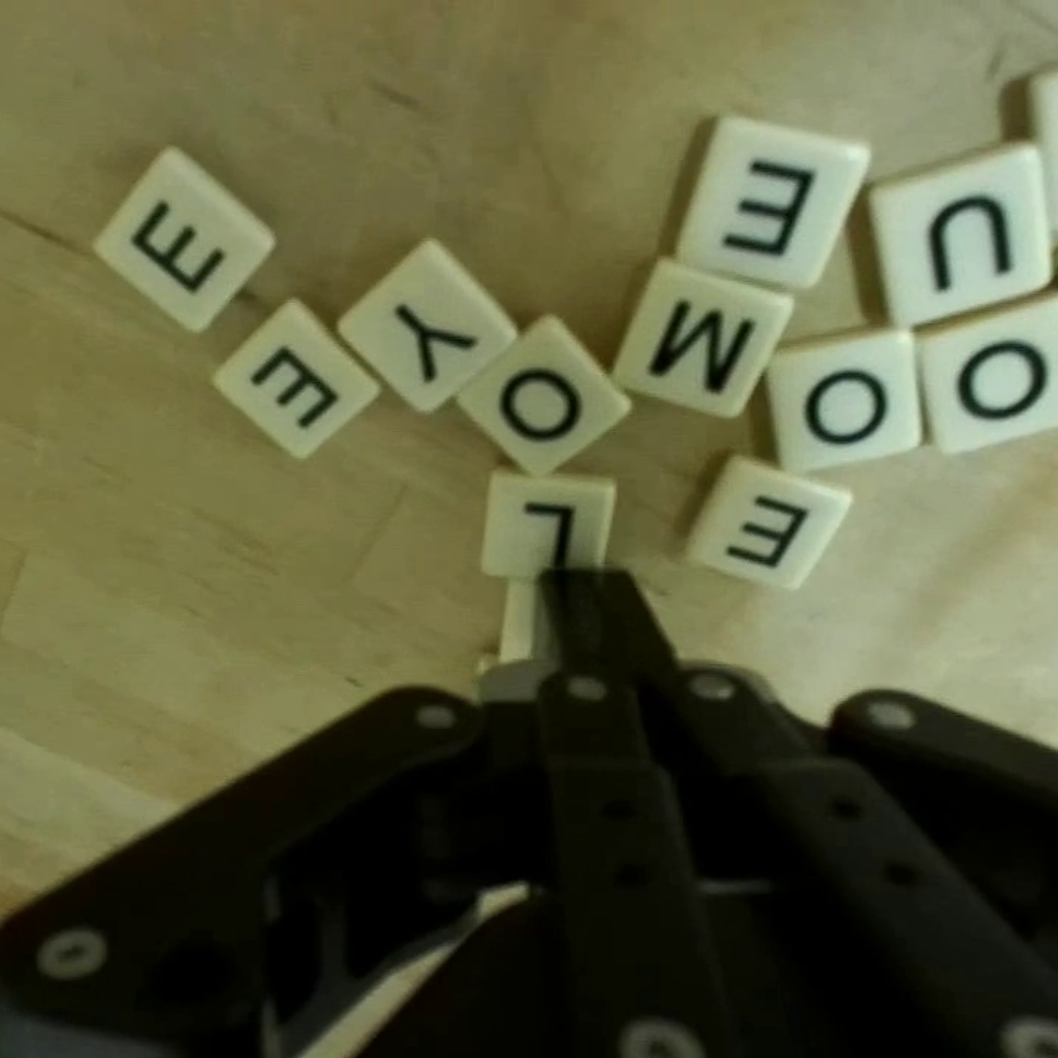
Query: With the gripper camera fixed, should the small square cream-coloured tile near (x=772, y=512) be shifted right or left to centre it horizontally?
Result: left
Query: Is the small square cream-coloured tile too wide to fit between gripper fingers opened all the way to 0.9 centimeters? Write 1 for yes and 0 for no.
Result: 1
